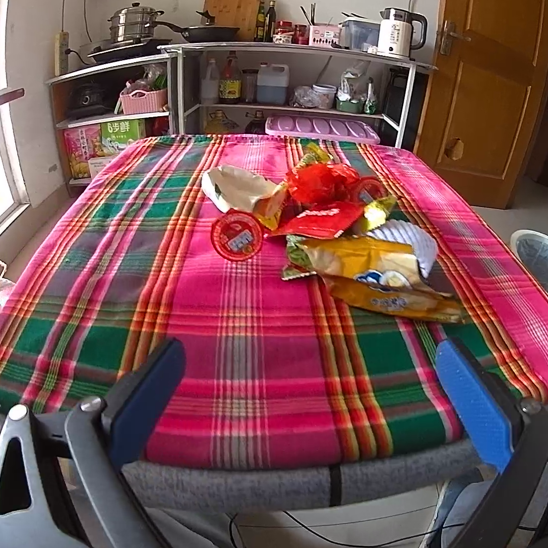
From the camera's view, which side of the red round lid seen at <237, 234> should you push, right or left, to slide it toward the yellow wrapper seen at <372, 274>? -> Left
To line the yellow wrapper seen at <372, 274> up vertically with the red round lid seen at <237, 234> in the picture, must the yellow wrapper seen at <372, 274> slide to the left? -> Yes
